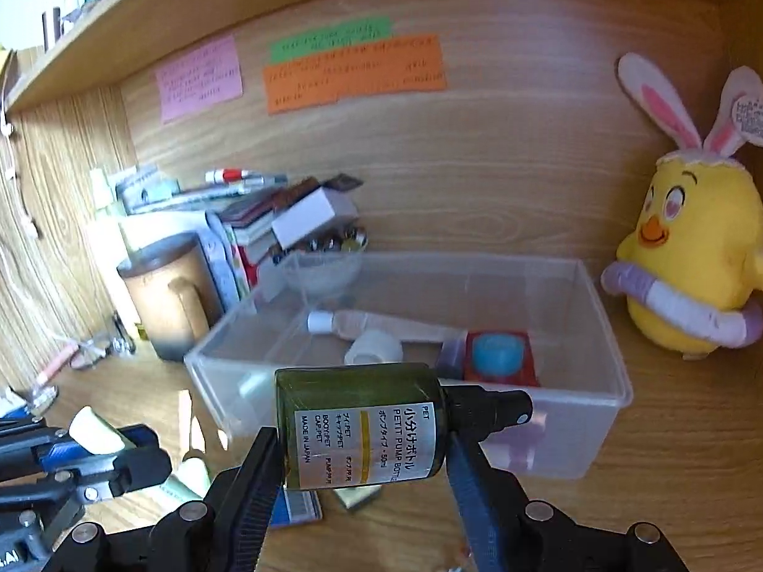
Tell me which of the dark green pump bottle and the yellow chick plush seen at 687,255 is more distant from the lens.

the yellow chick plush

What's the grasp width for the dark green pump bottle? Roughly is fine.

about 4 centimetres

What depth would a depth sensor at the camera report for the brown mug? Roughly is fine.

about 31 centimetres

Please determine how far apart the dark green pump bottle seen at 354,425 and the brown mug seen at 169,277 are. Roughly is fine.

about 28 centimetres

